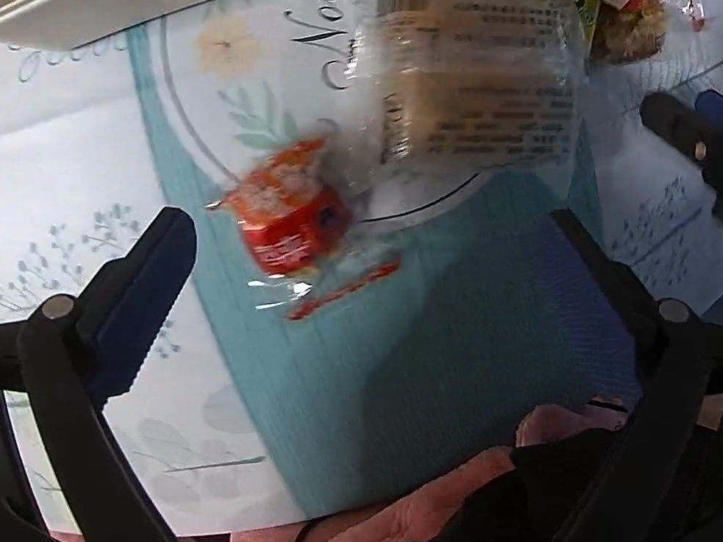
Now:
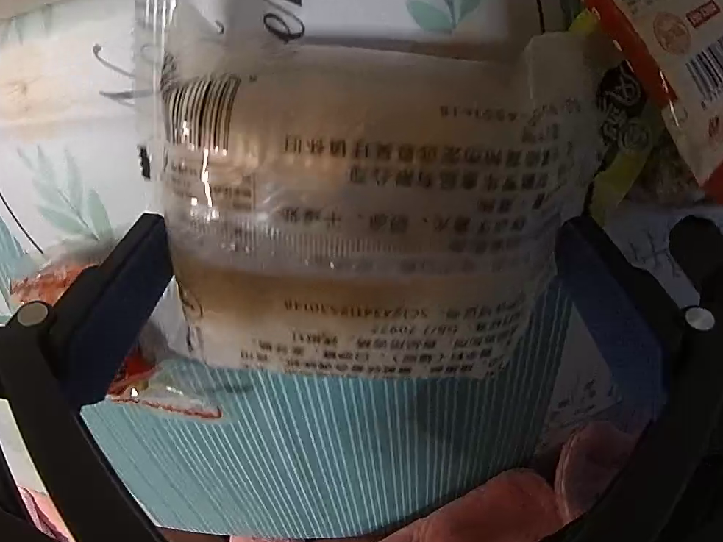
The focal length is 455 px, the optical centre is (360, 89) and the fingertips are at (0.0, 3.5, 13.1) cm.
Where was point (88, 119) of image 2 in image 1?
[282, 60]
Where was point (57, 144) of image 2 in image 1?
[256, 81]
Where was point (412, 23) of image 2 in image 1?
out of view
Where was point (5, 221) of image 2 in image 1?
[195, 159]
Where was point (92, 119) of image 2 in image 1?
[284, 60]
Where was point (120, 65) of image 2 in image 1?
[307, 21]
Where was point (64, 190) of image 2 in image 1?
[261, 114]
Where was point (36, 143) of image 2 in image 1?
[237, 83]
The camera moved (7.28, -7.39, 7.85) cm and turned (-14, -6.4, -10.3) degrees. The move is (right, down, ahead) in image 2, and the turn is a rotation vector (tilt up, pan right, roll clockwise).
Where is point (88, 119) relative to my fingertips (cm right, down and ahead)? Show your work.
Match in image 1: (282, 60)
Lens distortion: too large to triangulate
Depth by eye ≈ 11.3 cm
Right of the camera ≈ -7.8 cm
Down from the camera ≈ 0.9 cm
Offset = (right, down, depth) - fingertips = (-7.8, 0.9, 11.3) - (0.0, 3.5, 13.1) = (-7.8, -2.6, -1.8) cm
Between the fingers? no
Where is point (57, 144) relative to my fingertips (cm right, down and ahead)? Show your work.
Match in image 1: (256, 81)
Lens distortion: too large to triangulate
Depth by eye ≈ 11.3 cm
Right of the camera ≈ -9.1 cm
Down from the camera ≈ 1.7 cm
Offset = (right, down, depth) - fingertips = (-9.1, 1.7, 11.3) - (0.0, 3.5, 13.1) = (-9.1, -1.8, -1.8) cm
Between the fingers? no
